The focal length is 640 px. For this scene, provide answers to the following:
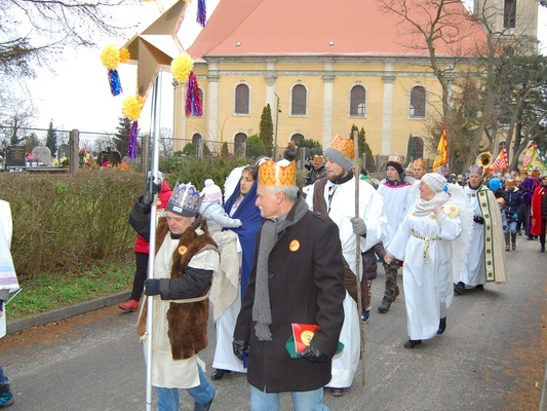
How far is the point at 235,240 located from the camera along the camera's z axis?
5.03 metres

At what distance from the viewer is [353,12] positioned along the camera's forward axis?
61.0 metres

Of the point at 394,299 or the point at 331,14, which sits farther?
the point at 331,14

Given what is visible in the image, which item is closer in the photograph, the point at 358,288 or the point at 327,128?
the point at 358,288

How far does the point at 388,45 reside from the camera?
5828 centimetres

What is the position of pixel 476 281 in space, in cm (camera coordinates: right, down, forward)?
(348, 129, 1095)

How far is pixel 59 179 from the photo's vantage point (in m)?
8.87

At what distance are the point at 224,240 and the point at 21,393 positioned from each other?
225 centimetres

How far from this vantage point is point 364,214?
5756 mm

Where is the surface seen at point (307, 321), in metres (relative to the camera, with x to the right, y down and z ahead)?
(0.19, 0.65, 3.59)

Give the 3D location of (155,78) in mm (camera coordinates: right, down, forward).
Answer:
(-905, -972, 4906)

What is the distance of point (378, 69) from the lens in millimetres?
58286

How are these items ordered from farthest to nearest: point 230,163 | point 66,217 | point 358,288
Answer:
point 230,163 → point 66,217 → point 358,288

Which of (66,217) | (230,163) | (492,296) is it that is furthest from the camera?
(230,163)

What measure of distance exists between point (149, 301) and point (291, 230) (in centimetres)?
140

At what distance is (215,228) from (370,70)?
5448 centimetres

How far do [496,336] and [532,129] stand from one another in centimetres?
4159

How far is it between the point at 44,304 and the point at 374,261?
4141 mm

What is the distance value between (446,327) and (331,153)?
12.0 feet

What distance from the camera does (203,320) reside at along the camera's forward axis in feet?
15.0

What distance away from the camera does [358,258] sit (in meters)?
5.29

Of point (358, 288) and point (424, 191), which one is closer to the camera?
point (358, 288)

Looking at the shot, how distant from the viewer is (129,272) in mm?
9935
